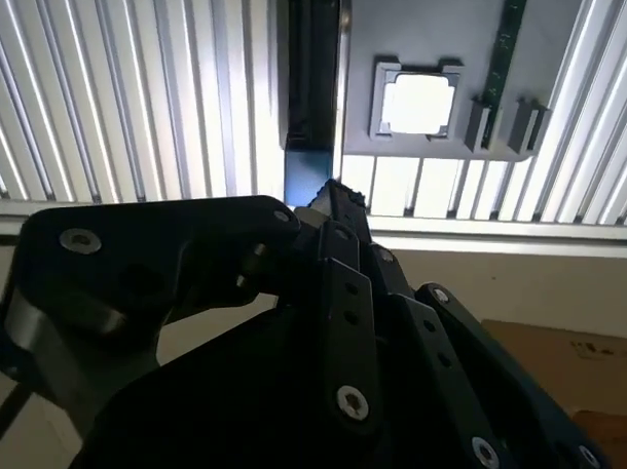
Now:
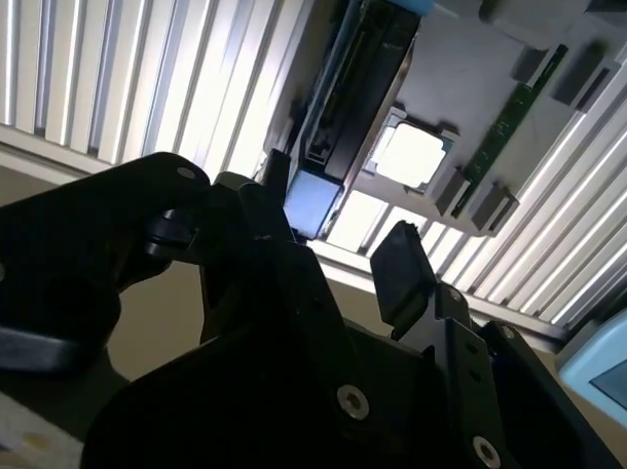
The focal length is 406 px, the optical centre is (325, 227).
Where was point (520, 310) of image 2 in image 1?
[599, 222]
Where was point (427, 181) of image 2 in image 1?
[445, 122]
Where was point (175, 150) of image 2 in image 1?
[207, 179]
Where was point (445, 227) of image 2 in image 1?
[484, 162]
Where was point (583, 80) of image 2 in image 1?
out of view
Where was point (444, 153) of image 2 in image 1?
[453, 88]
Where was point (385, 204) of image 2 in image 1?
[417, 160]
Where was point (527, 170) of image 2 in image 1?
[551, 74]
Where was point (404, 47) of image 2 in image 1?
[336, 2]
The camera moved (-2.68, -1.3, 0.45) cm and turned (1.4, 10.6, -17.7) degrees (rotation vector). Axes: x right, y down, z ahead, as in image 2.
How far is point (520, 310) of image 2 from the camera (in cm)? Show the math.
Match in image 1: (599, 222)
Lens distortion: small
Without the rotation = (599, 222) rotated by (-1.4, -10.6, 17.7) degrees = (491, 297)
Parallax in x = 491 - 520 = -29 px
Pixels from centre = 491 - 325 = 166 px
Depth = (focal length * move right - pixels from centre * move ahead) / parallax = (406 * (-2.68) - 166 * 0.45) / (-29) = (-1088.08 - 74.7) / (-29) = -1162.78 / (-29) = 40.1 cm
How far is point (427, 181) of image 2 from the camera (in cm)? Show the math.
Match in image 1: (445, 122)
Lens distortion: small
Without the rotation = (445, 122) rotated by (-1.4, -10.6, 17.7) degrees = (391, 165)
Parallax in x = 391 - 427 = -36 px
Pixels from centre = 391 - 325 = 66 px
Depth = (focal length * move right - pixels from centre * move ahead) / parallax = (406 * (-2.68) - 66 * 0.45) / (-36) = (-1088.08 - 29.7) / (-36) = -1117.78 / (-36) = 31.0 cm
